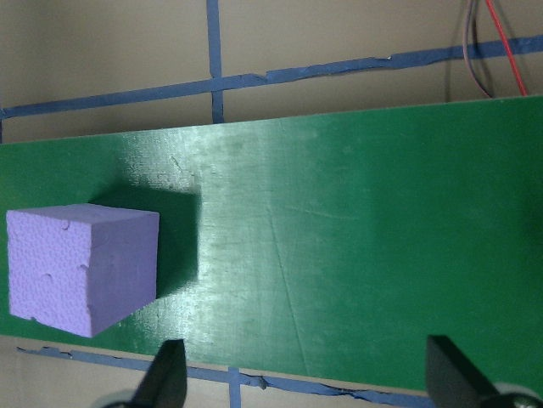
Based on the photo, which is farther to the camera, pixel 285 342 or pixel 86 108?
pixel 86 108

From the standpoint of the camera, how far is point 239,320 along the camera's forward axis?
24.1 cm

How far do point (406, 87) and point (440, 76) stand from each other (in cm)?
2.2

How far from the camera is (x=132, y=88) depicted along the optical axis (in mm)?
336

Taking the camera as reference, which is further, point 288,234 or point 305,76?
point 305,76

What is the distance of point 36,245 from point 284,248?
138 millimetres

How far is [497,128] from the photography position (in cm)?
18.9

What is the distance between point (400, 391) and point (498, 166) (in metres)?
0.180

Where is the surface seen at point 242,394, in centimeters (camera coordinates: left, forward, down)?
(2.8, 33.2, 16.2)

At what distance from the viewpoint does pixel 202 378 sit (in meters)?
0.342

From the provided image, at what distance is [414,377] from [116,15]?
0.352 metres

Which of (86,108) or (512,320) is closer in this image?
(512,320)

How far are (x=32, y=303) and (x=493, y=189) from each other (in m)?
0.255

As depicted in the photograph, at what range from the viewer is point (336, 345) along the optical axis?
0.731 ft

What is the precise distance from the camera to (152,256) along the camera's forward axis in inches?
9.84

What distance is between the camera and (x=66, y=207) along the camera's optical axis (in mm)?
246

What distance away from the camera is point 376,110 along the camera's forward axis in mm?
204

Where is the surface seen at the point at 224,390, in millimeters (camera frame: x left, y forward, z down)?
(44, 338, 161)

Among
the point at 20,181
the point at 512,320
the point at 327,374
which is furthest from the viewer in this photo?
the point at 20,181

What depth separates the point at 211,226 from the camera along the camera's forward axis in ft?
0.793

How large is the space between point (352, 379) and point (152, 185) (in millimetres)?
168

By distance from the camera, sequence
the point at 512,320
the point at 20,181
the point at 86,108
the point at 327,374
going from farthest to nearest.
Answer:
the point at 86,108 → the point at 20,181 → the point at 327,374 → the point at 512,320

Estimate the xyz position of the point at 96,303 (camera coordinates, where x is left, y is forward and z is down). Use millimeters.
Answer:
(97, 213, 54)
